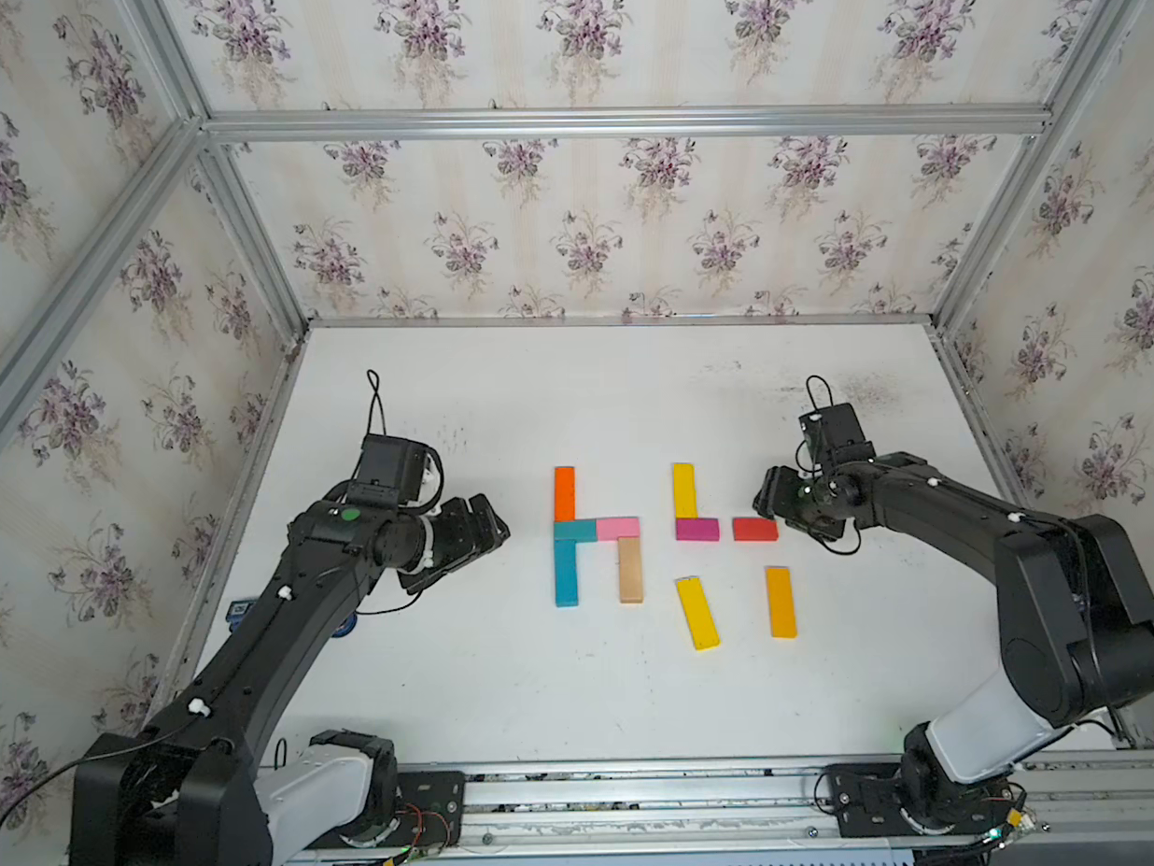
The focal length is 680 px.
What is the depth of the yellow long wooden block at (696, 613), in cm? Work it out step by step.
Edges: (685, 576), (708, 650)
Physical span ≈ 9.5 cm
Span in the image = sqrt((708 - 685)^2 + (650 - 576)^2) = 77 px
Distance = focal length * physical span / span in the image = 680 * 9.5 / 77 = 83.9 cm
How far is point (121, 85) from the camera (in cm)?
82.1
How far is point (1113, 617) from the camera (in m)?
0.484
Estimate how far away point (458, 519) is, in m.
0.739
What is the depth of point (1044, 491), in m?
1.031
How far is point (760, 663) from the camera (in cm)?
85.2
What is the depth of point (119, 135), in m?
0.822
